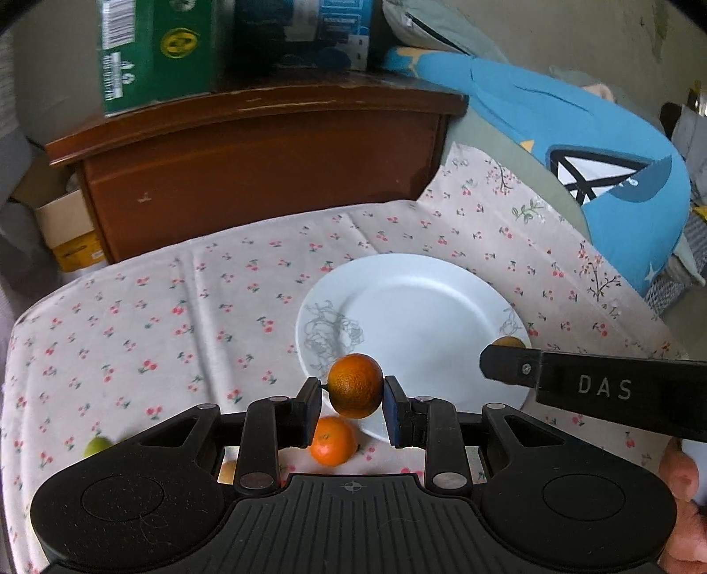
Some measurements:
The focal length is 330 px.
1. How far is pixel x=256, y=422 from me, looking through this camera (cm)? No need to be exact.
9
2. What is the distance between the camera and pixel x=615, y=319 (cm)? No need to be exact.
26
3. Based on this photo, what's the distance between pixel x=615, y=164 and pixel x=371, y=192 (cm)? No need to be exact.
30
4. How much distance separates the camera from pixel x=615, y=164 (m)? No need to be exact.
0.21
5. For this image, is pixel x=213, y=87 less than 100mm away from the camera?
No.
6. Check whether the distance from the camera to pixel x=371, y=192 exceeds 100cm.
No.
